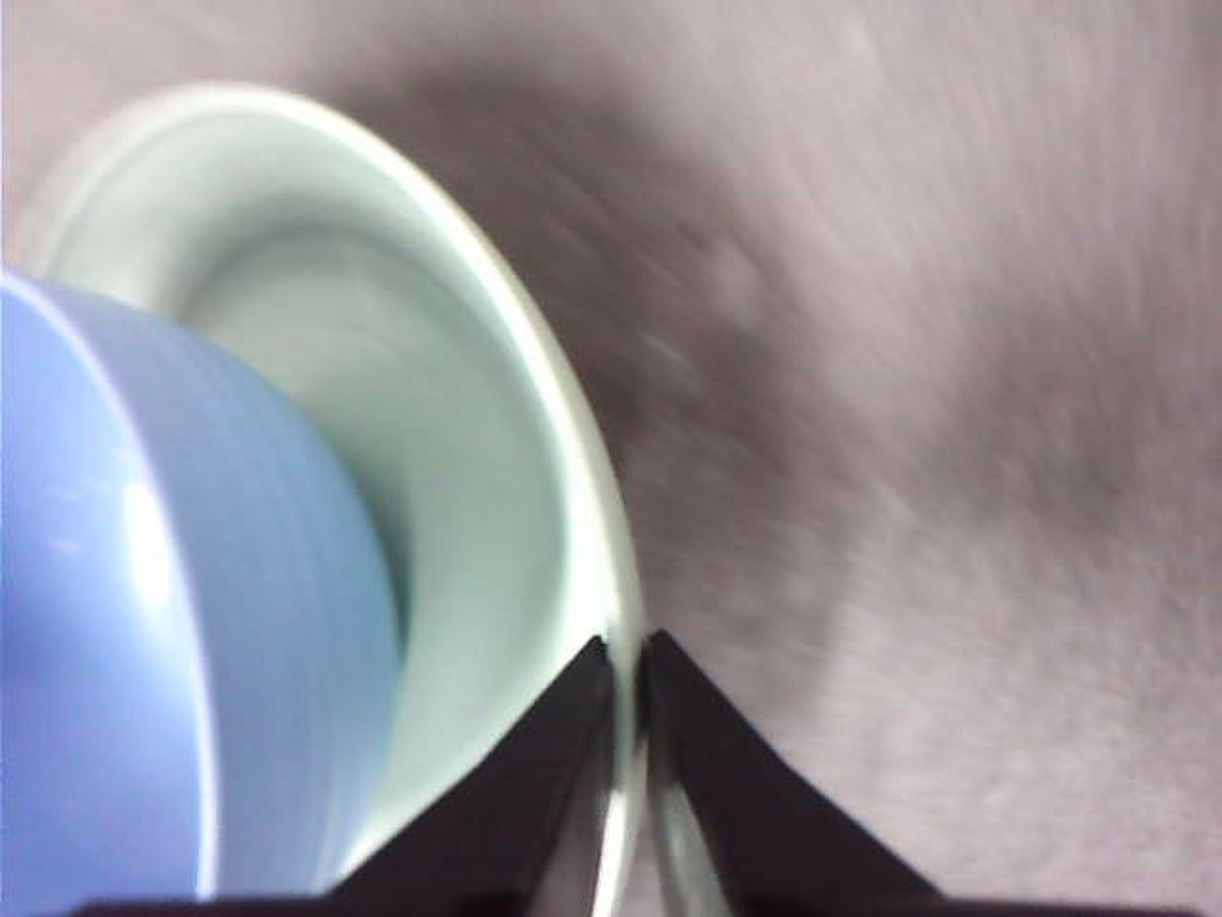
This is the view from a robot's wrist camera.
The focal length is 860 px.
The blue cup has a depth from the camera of 0.115 meters.
